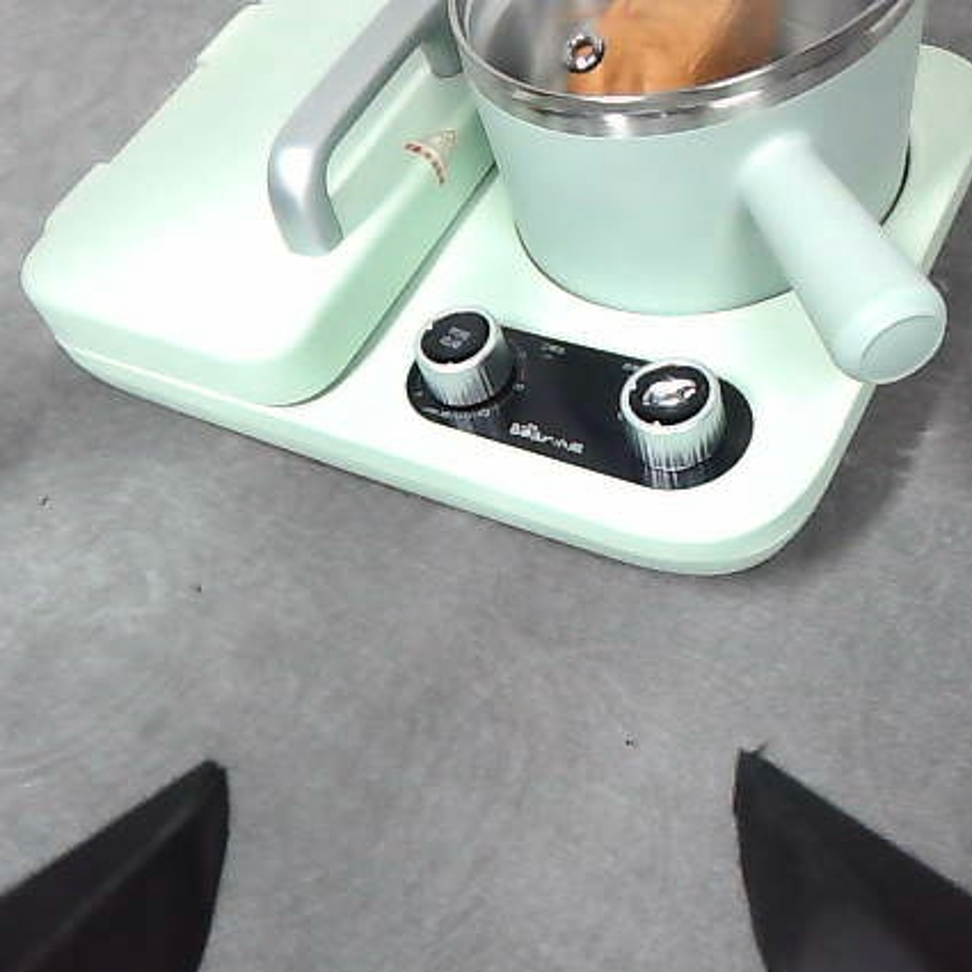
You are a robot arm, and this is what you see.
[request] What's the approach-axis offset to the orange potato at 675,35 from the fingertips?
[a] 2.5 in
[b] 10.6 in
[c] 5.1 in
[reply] b
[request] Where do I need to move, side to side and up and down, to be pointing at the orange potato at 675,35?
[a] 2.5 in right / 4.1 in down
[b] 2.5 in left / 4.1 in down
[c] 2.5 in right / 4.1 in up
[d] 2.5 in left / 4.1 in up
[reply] c
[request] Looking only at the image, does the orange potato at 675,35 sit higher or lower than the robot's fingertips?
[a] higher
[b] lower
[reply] a
